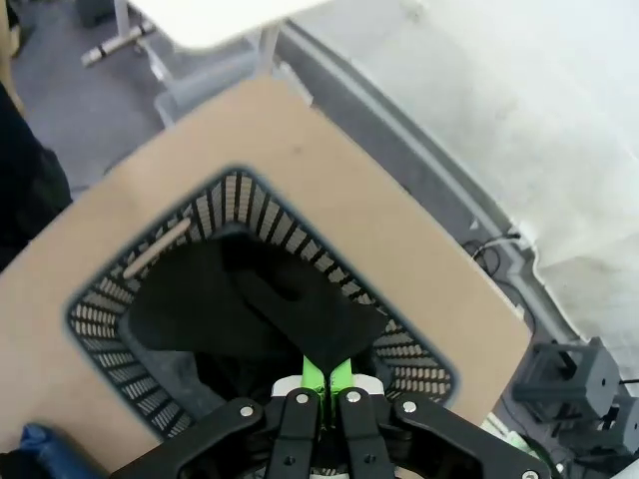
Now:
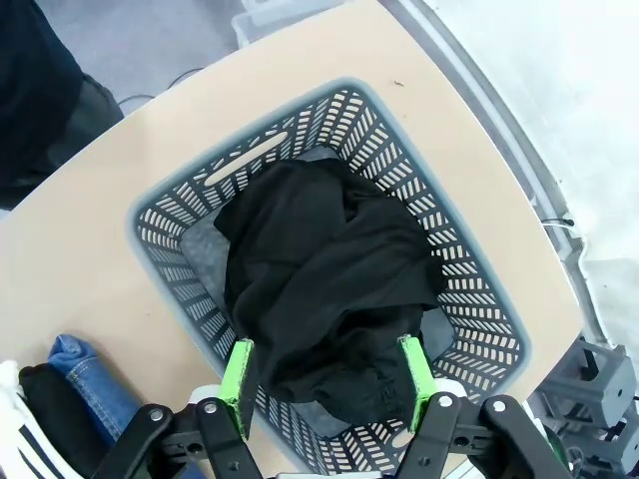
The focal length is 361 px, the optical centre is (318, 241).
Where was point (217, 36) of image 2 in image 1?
[143, 118]
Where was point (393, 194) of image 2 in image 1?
[301, 255]
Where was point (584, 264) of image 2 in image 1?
[539, 272]
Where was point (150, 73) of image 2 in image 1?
[85, 163]
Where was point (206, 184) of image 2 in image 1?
[125, 275]
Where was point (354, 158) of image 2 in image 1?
[262, 228]
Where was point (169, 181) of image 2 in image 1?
[88, 279]
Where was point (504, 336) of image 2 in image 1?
[433, 368]
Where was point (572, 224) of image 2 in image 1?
[519, 236]
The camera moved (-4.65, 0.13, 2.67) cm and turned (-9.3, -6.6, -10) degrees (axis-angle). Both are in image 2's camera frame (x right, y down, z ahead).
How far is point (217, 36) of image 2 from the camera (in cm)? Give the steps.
Same point in image 1: (143, 118)
Lens distortion: too large to triangulate
Depth ≈ 129.2 cm
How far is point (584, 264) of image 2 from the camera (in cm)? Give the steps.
Same point in image 1: (539, 272)
Lens distortion: too large to triangulate
Depth ≈ 138.3 cm
